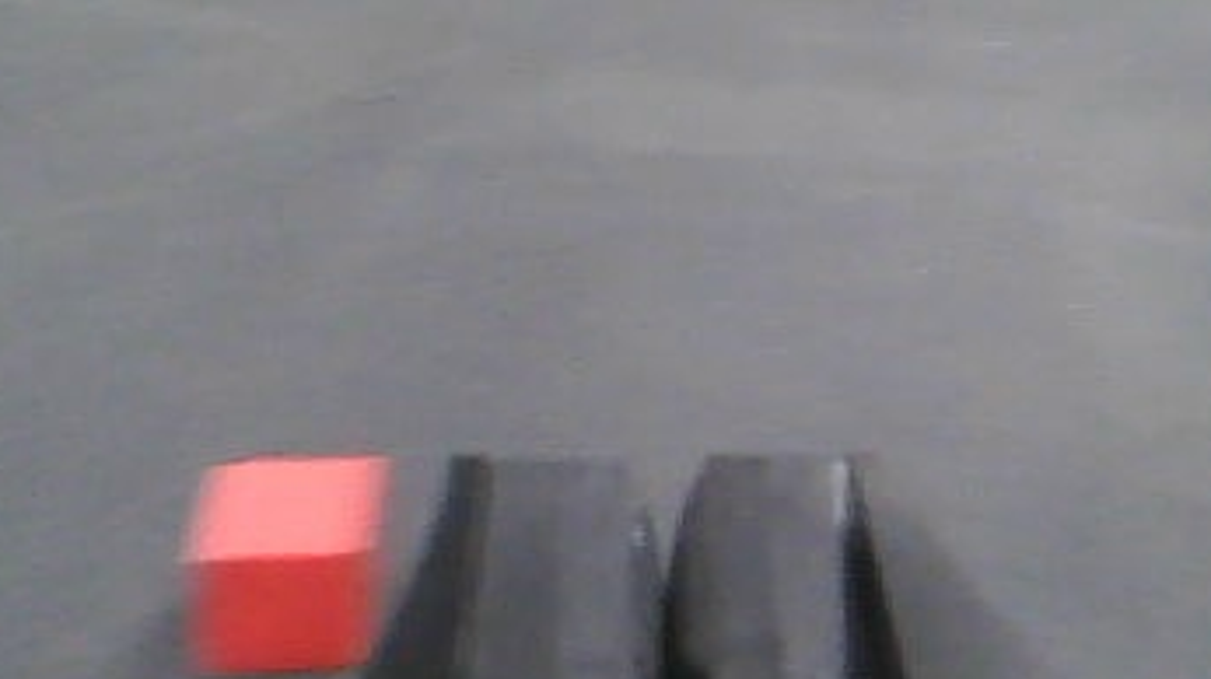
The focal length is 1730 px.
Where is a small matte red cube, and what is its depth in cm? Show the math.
Location: (285, 530)
Endpoints: (287, 460), (287, 670)
Apparent span = 670 - 460 = 210 px
Actual span ~ 4.9 cm
Depth = focal length * actual span / apparent span = 1730 * 4.9 / 210 = 40.4 cm
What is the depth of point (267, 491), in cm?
41.7
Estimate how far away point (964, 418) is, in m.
0.51
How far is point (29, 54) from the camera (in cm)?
70.6
